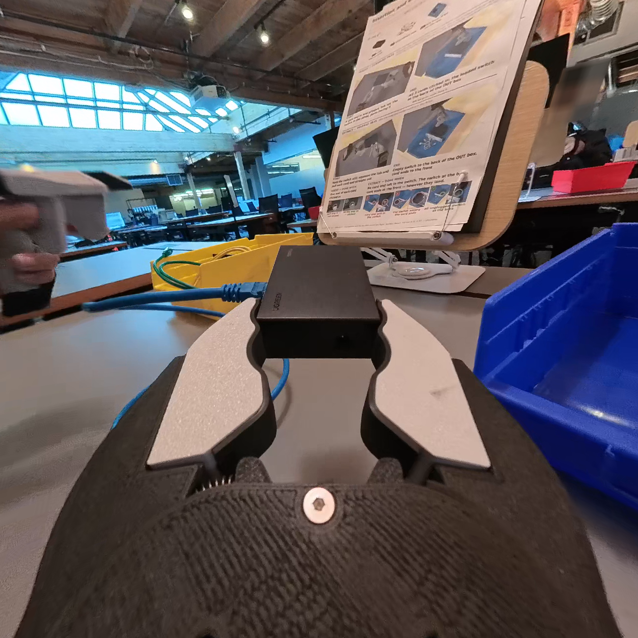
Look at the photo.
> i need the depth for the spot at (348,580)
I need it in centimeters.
The camera is 4.1 cm from the spot at (348,580).
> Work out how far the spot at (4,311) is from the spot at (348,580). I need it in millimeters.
Estimated: 345 mm.
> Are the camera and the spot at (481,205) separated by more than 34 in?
no
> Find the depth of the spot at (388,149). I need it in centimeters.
I'd estimate 44.8 cm.
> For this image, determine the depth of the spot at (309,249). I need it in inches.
The depth is 6.5 in.
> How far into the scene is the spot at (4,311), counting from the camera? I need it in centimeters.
About 23.6 cm.
